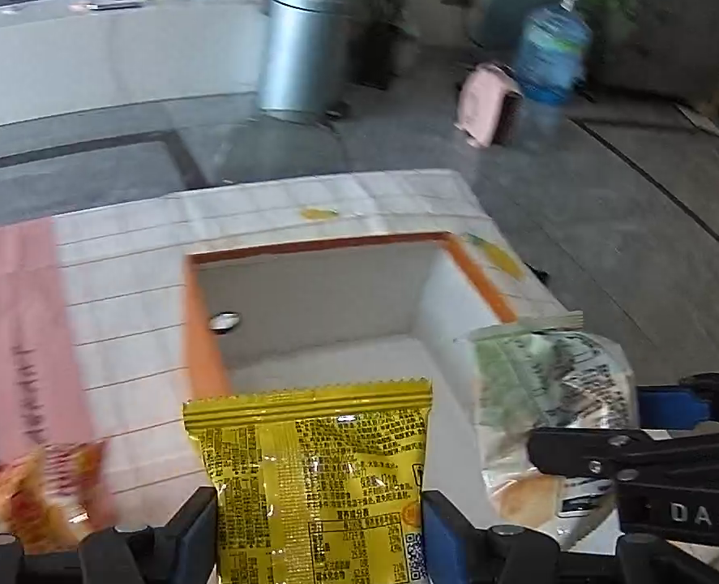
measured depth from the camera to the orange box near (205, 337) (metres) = 0.35
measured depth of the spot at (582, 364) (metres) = 0.20
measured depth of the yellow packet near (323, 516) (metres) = 0.14
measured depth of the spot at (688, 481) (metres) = 0.14
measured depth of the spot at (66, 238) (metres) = 0.56
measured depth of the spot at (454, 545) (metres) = 0.11
